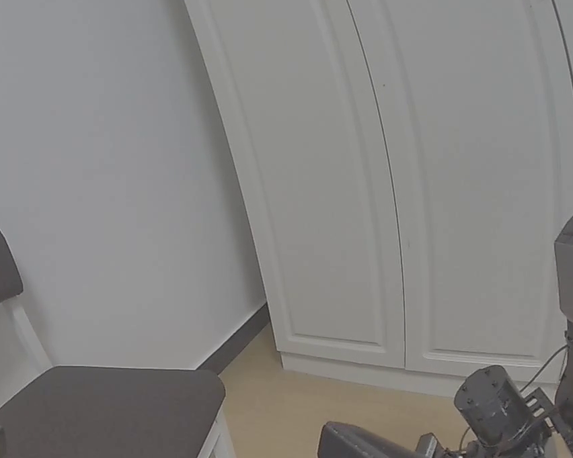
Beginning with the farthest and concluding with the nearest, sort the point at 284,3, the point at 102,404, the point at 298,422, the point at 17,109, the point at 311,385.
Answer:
the point at 311,385, the point at 298,422, the point at 284,3, the point at 17,109, the point at 102,404

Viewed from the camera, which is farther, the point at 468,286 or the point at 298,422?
the point at 298,422

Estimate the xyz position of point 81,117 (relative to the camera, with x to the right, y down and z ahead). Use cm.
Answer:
(-49.1, -29.4, 74.8)

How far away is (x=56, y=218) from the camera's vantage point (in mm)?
673

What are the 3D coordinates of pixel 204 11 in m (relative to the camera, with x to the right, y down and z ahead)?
(-0.176, -0.577, 0.826)

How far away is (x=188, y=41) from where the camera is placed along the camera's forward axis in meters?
1.156

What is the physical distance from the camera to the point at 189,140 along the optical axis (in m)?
1.120

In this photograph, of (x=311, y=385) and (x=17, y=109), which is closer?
(x=17, y=109)

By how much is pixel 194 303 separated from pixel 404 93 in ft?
2.747

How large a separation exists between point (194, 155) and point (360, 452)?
1142mm

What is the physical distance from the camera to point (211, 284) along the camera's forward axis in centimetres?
117.3

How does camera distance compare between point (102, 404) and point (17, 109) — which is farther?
point (17, 109)

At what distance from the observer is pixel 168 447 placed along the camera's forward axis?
0.333m

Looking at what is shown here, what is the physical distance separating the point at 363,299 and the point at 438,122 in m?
0.459

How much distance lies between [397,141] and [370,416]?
690 mm

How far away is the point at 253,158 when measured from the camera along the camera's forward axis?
0.929m

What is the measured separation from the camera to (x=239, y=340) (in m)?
1.304

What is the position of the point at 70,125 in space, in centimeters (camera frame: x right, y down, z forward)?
(-50.5, -26.7, 72.0)

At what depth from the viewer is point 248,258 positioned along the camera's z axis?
139.3 cm

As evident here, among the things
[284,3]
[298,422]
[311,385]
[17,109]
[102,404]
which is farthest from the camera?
[311,385]

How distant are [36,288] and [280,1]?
865 mm

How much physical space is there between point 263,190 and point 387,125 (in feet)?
1.162

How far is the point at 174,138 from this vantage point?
105.2 centimetres
